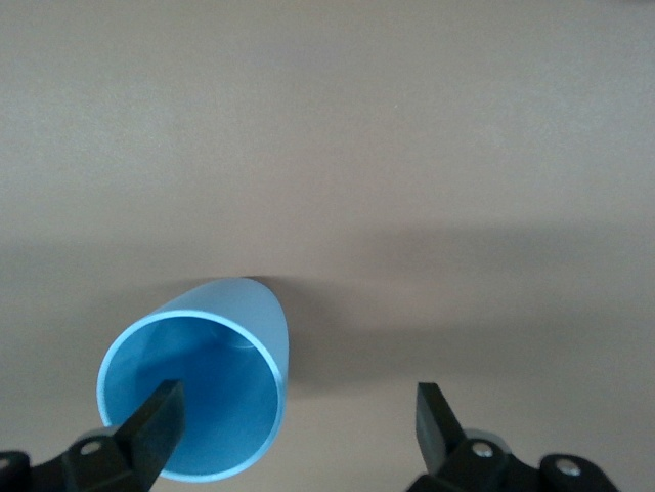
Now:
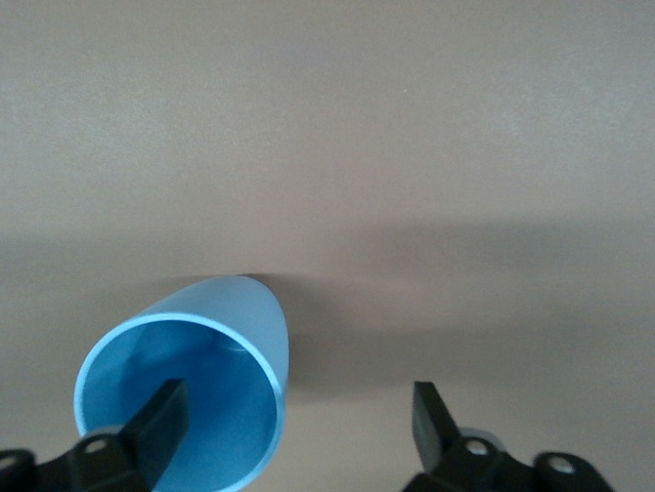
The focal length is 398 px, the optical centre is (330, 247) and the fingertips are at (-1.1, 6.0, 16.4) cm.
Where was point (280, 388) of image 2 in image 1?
[281, 379]
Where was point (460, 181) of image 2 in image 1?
[447, 189]
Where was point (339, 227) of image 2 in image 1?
[336, 232]
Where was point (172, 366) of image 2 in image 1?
[183, 361]
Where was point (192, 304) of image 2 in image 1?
[201, 303]
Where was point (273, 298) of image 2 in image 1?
[275, 299]
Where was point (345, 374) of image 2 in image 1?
[343, 370]
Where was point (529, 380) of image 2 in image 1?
[524, 376]
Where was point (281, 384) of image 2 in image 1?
[283, 376]
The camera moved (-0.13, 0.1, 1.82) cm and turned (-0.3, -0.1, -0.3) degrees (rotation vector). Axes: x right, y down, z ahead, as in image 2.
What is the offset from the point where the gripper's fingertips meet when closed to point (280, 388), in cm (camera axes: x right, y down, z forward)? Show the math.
In image 1: (281, 379)
Lens distortion: small
Without the rotation = (281, 379) rotated by (0.3, 0.1, 0.3) degrees = (281, 376)
Shift in y = 376 - 388 = -12 px
Pixels from centre = 376 - 247 = 129 px
Depth = (focal length * move down - pixels from centre * move ahead) / shift = (398 * 0.1 - 129 * 1.82) / (-12) = (39.8 - 234.78) / (-12) = -194.98 / (-12) = 16.2 cm
Right of the camera = (x - centre x) * depth / focal length = (280 - 330) * 16.2 / 398 = -2.0 cm
Down from the camera = (y - centre y) * depth / focal length = (388 - 247) * 16.2 / 398 = 5.7 cm
From the fingertips = (right, down, depth) - fingertips = (-2.0, 5.7, 16.2) - (-1.1, 6.0, 16.4) = (-0.9, -0.3, -0.2) cm
Between the fingers? yes
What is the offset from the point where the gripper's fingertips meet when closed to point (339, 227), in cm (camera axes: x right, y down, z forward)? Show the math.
In image 1: (336, 232)
Lens distortion: small
Without the rotation = (336, 232) rotated by (0.3, 0.1, 0.3) degrees = (337, 230)
Shift in y = 230 - 227 = 3 px, too small to triangulate
Estimated depth: about 24.1 cm
Right of the camera = (x - centre x) * depth / focal length = (339 - 330) * 24.1 / 398 = 0.5 cm
Down from the camera = (y - centre y) * depth / focal length = (227 - 247) * 24.1 / 398 = -1.2 cm
From the fingertips = (right, down, depth) - fingertips = (0.5, -1.2, 24.1) - (-1.1, 6.0, 16.4) = (1.6, -7.2, 7.7) cm
Between the fingers? no
